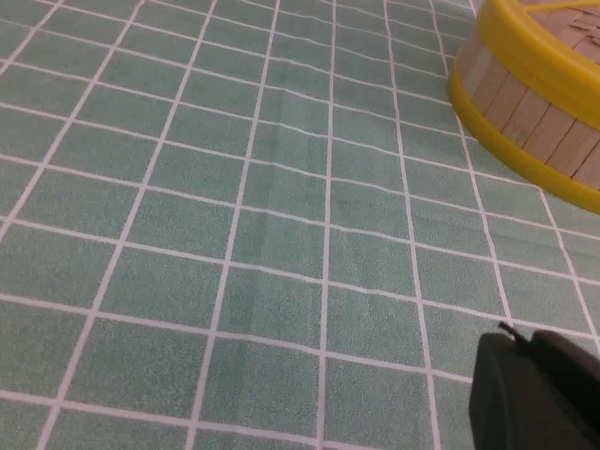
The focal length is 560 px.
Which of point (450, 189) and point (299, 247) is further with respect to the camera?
point (450, 189)

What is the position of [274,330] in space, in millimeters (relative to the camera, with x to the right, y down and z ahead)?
(-11, 45, 241)

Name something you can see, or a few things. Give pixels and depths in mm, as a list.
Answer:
- basket (561,147): 354 mm

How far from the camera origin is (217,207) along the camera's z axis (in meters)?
0.28

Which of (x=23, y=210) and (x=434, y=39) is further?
(x=434, y=39)

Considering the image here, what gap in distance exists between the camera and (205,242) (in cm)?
26.6

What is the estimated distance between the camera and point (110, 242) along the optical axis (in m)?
0.25

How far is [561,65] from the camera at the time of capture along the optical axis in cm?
33.3

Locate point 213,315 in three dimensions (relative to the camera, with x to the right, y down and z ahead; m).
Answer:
(-0.037, 0.039, 0.238)

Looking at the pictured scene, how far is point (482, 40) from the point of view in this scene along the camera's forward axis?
0.39 metres

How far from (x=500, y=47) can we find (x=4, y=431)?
345 mm

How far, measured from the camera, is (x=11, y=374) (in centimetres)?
20.0

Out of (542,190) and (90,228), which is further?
(542,190)

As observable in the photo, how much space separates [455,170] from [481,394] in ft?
0.88

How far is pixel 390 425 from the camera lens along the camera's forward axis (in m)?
0.22

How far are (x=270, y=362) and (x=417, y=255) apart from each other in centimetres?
10.7

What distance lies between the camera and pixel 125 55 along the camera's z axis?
1.186ft

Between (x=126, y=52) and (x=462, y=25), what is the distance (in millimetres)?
326
